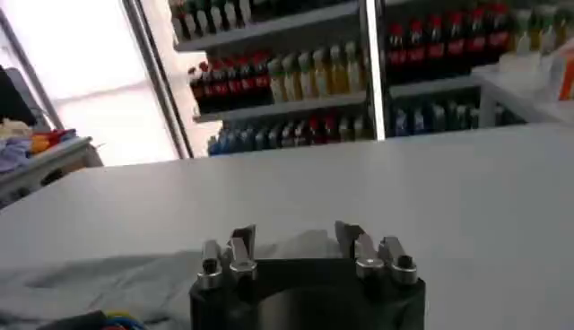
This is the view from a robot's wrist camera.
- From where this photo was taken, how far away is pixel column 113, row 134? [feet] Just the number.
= 8.6
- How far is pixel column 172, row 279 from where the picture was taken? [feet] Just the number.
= 1.2
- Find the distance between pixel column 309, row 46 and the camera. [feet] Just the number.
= 5.2
